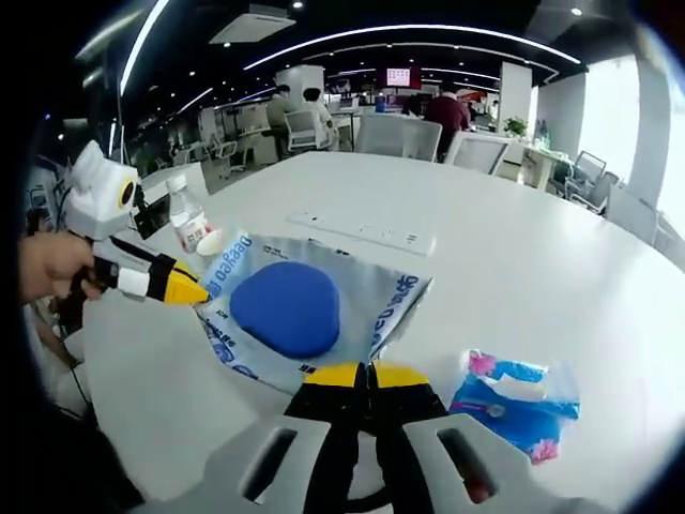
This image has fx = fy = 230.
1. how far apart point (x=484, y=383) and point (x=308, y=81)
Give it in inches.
about 217.9 inches
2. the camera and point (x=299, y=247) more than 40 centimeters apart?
nope
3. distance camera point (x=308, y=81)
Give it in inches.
about 146.4 inches
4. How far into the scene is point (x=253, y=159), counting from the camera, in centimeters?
about 402.0 centimeters
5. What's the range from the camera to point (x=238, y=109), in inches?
about 157.9 inches
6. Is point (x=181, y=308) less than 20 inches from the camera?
yep
